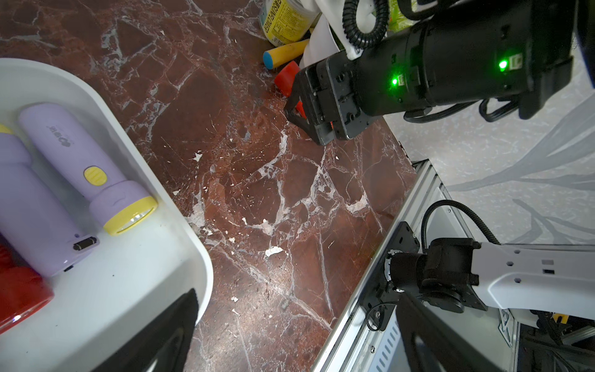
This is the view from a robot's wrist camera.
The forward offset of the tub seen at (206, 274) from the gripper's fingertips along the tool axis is 76 mm.
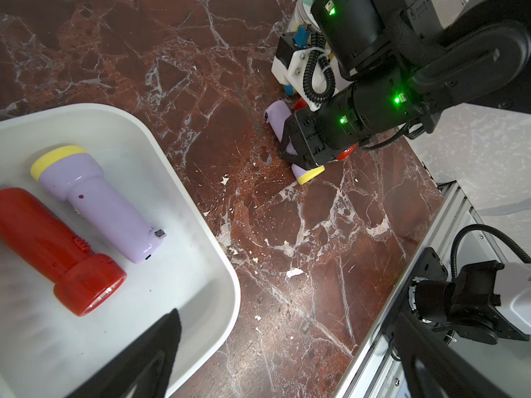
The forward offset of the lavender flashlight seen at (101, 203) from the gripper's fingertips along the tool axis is 126 mm.
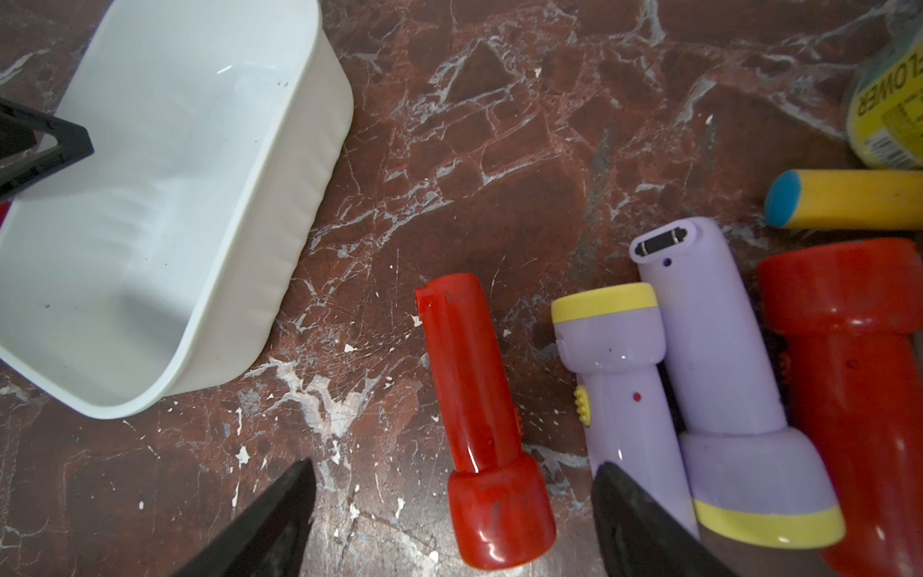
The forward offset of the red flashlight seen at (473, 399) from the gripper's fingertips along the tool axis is 53 mm.
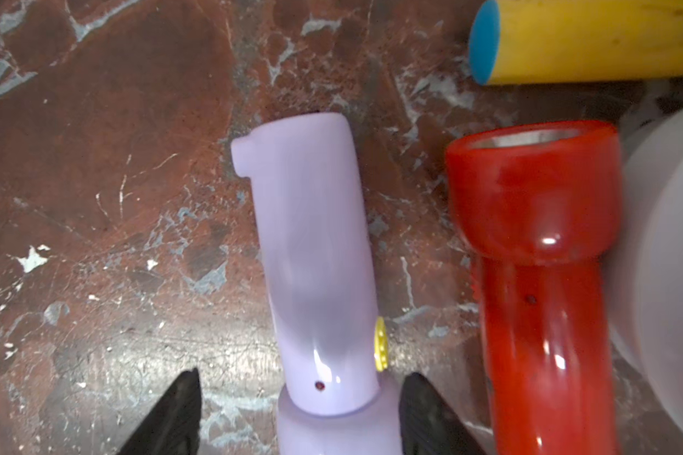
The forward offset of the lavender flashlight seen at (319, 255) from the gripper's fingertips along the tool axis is 30 mm.
